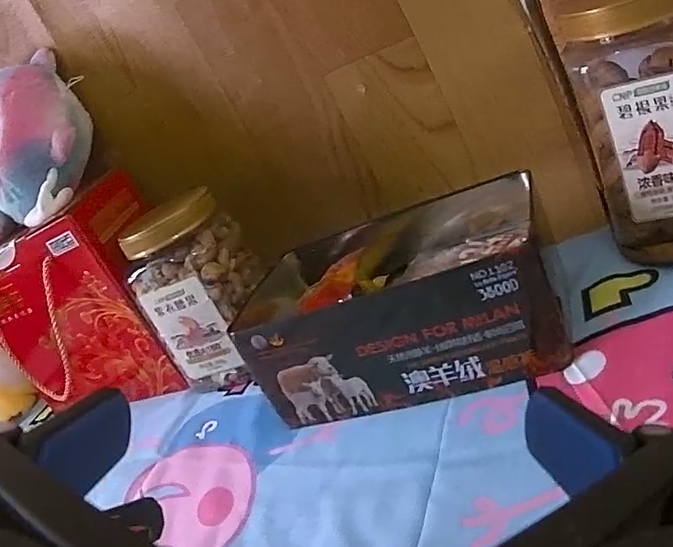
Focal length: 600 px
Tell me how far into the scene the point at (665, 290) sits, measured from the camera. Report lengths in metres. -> Its depth is about 0.342 m.
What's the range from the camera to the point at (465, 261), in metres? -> Estimated at 0.309 m.
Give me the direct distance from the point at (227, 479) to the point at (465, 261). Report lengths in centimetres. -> About 21.3 cm apart.
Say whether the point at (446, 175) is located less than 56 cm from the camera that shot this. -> Yes.
